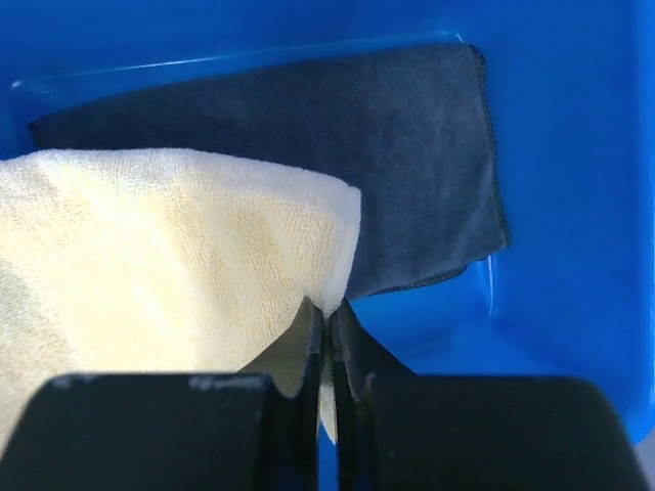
Check whether the distance from the camera to point (x=563, y=117) is below 100 mm. Reply YES or NO.
NO
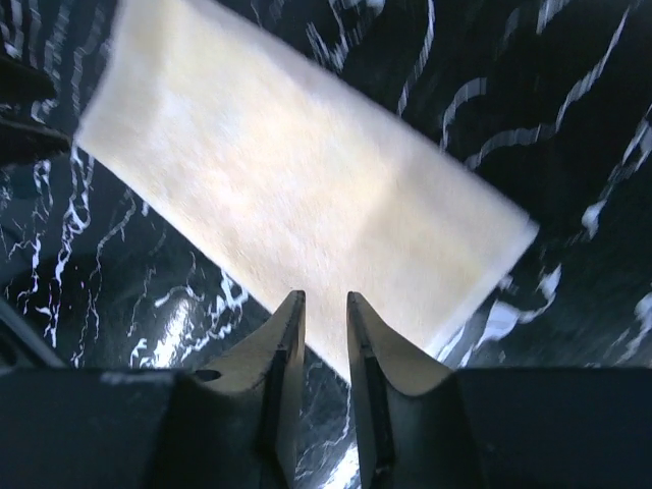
Check whether the distance from the camera to point (x=258, y=164) is below 500 mm. Reply YES or NO.
YES
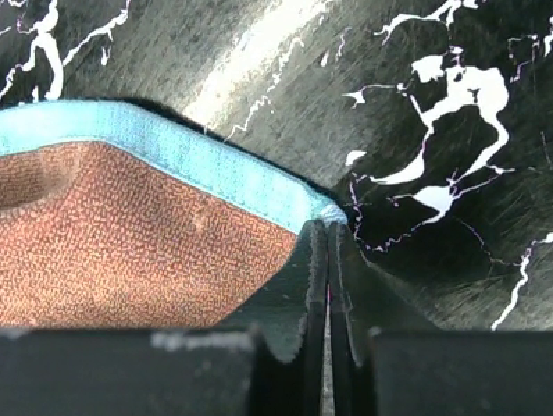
Check whether the distance from the camera to point (x=45, y=2) is below 100 mm. Reply YES or NO.
NO
